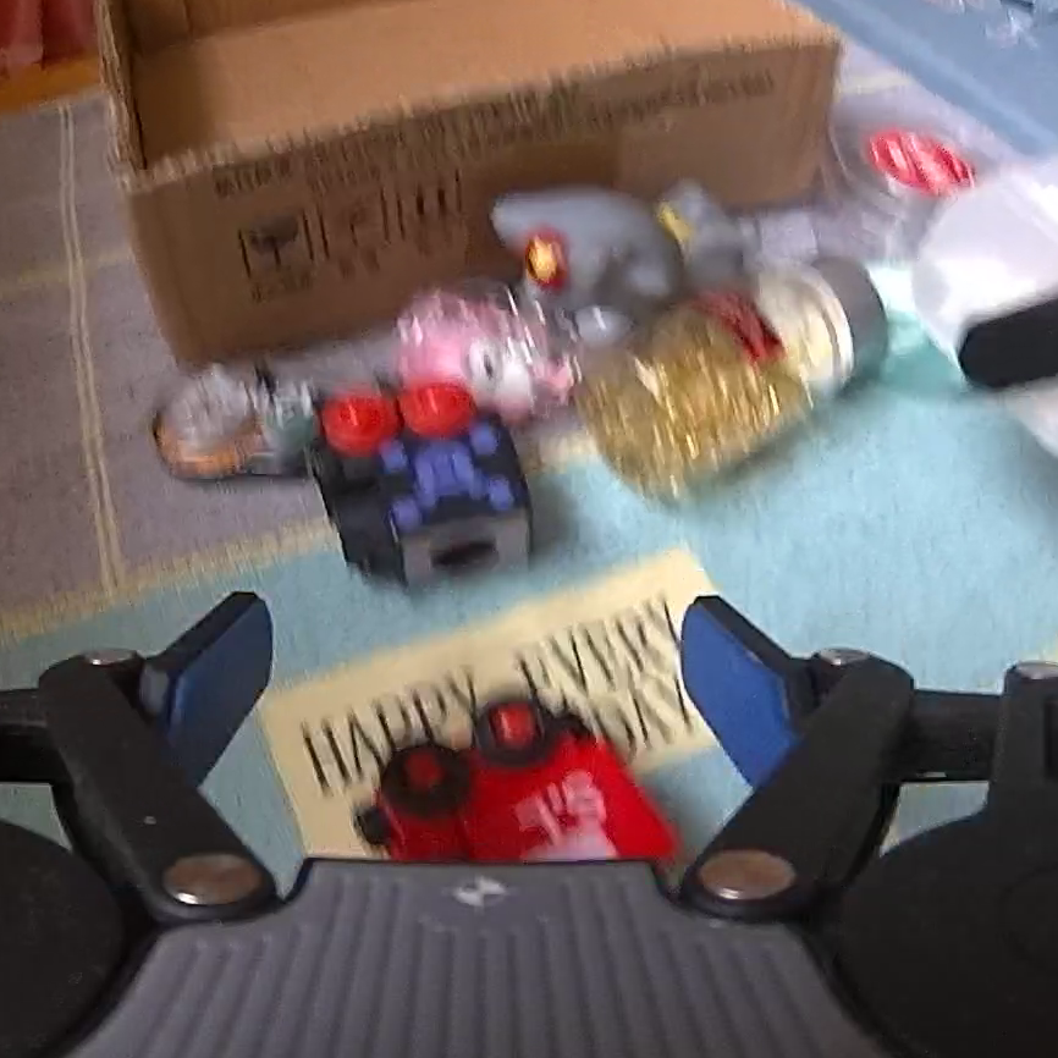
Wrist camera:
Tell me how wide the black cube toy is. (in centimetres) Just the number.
5.0
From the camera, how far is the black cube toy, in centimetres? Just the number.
22.2
